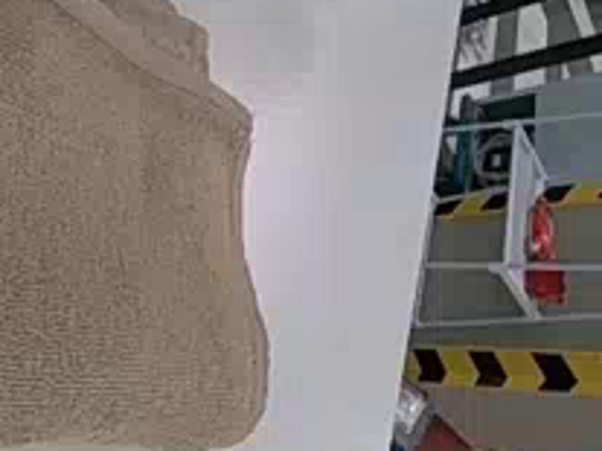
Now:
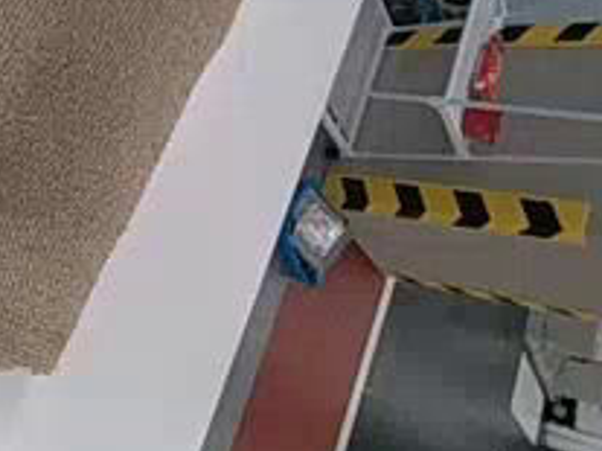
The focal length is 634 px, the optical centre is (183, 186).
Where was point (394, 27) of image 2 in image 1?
[439, 199]
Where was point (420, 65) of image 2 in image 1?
[472, 232]
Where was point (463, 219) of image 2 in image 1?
[548, 383]
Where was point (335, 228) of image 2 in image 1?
[416, 402]
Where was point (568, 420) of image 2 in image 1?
out of view
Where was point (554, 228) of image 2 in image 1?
out of view
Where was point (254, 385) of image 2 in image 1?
out of view
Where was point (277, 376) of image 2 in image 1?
out of view
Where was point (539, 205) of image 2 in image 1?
out of view
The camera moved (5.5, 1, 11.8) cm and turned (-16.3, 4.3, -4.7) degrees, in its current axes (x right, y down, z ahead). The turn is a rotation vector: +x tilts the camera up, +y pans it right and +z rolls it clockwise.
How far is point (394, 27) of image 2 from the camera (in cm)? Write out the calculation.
In image 1: (439, 199)
Lens distortion: small
Without the rotation = (439, 199) rotated by (16.3, -4.3, 4.7) degrees = (397, 36)
Disparity in y = 36 - 27 = 9 px, too small to triangulate
Depth by eye ~ 230.7 cm
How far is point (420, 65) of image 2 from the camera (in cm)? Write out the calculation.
In image 1: (472, 232)
Lens distortion: small
Without the rotation = (472, 232) rotated by (16.3, -4.3, 4.7) degrees = (423, 73)
Disparity in y = 73 - 65 = 8 px, too small to triangulate
Depth by eye ~ 219.2 cm
